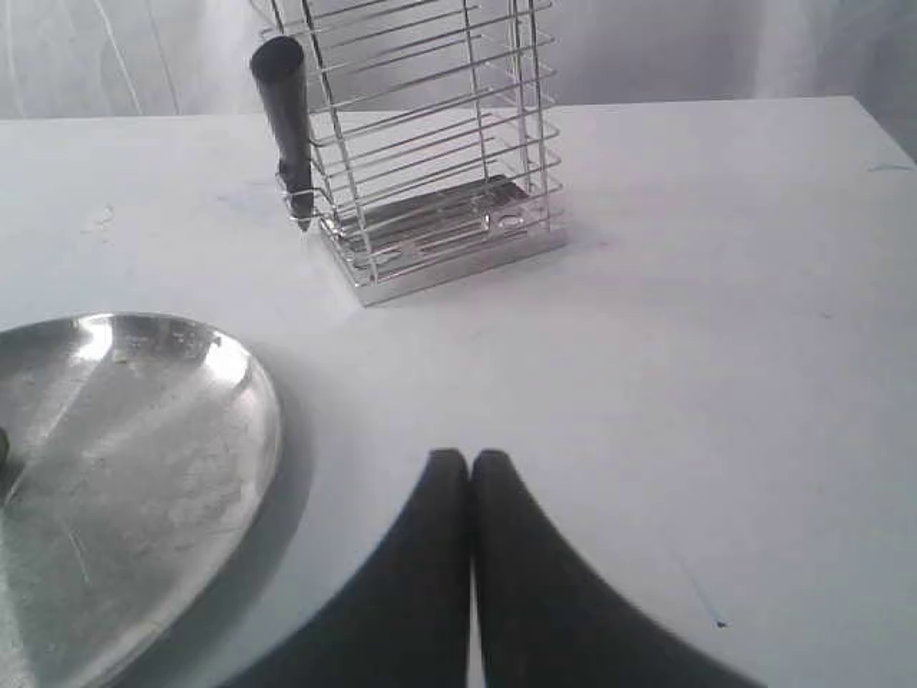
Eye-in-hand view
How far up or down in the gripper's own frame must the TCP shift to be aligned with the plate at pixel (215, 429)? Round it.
Down 4 in.
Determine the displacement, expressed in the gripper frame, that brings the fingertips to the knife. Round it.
Left 4 in, up 2 in, forward 11 in.
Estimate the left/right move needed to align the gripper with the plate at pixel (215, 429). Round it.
Left 5 in.
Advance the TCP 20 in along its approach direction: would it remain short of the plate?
Nope.
